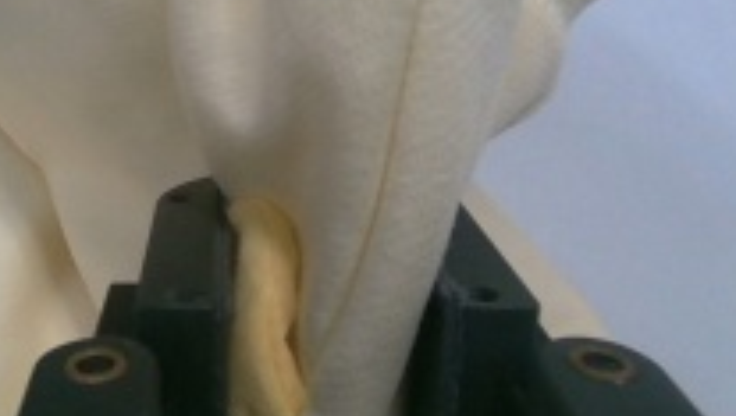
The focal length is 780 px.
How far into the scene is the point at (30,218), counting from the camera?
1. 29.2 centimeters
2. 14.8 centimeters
2. 14.8 centimeters
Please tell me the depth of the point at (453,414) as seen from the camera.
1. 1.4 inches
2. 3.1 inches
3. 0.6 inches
2. 3.1 inches
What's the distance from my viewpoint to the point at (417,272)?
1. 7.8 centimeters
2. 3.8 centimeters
1. 7.8 centimeters
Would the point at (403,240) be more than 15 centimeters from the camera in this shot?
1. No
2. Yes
1. No
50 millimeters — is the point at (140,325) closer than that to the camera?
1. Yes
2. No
2. No
